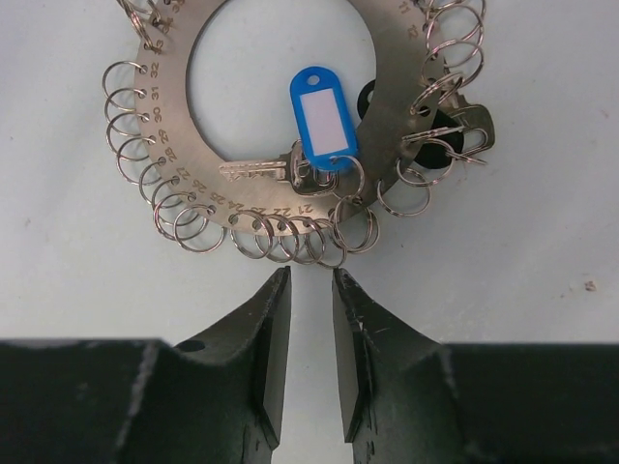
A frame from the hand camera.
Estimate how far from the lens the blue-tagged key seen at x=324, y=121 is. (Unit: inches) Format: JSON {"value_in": 6.3}
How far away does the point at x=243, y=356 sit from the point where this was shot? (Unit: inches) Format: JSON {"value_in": 2.6}
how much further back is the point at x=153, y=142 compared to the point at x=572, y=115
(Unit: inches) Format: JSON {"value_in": 1.2}
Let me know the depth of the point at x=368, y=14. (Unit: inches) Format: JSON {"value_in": 6.4}
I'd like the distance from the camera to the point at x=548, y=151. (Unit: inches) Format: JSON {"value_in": 6.0}
